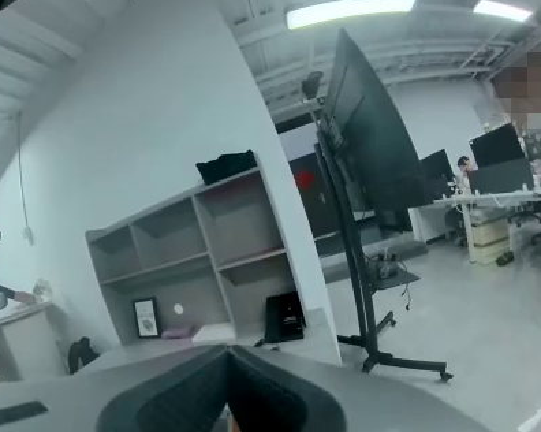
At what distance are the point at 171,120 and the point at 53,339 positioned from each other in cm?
146.5

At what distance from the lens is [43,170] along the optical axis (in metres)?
0.91

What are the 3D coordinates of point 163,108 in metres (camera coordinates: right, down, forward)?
(-0.480, -0.524, 0.835)

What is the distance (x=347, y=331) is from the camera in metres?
1.73

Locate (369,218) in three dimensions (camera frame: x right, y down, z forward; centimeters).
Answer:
(194.6, 1.4, 397.7)

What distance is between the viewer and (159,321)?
812 mm

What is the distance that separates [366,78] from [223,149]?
60.2 cm

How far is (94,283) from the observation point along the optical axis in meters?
0.85

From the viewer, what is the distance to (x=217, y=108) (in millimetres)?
816

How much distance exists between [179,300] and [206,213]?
0.44 meters

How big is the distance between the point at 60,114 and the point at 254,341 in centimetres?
184.2

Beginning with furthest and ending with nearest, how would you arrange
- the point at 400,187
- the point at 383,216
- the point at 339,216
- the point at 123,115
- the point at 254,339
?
the point at 383,216
the point at 339,216
the point at 123,115
the point at 400,187
the point at 254,339

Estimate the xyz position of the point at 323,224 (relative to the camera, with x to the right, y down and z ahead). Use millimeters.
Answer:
(1005, 159, 3945)

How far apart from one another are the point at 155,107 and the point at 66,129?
764 millimetres

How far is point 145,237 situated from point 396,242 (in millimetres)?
3841

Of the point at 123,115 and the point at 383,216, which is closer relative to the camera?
the point at 123,115

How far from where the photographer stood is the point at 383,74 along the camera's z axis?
2922mm

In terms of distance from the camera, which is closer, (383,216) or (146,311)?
(146,311)

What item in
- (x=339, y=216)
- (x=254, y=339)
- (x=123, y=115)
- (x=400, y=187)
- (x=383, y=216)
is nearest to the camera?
(x=254, y=339)

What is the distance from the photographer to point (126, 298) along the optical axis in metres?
0.83

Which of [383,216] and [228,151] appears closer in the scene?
[228,151]

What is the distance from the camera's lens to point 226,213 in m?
0.81

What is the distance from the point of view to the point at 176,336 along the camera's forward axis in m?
0.74
